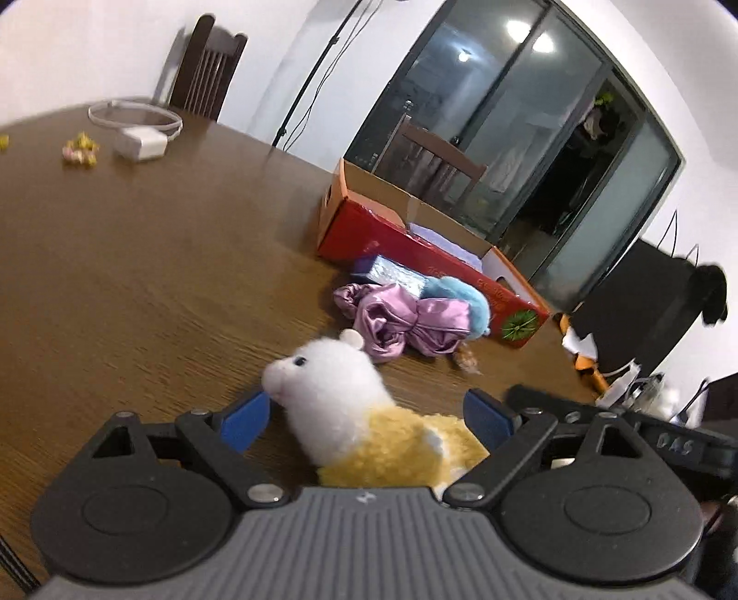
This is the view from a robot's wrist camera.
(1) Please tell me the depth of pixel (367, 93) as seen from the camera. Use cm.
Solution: 169
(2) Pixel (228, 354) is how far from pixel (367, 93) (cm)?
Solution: 195
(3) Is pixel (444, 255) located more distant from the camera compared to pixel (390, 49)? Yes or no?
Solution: no
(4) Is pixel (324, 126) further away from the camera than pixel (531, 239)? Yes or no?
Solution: no
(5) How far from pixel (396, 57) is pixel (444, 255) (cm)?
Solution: 184
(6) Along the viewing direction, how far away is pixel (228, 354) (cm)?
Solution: 20
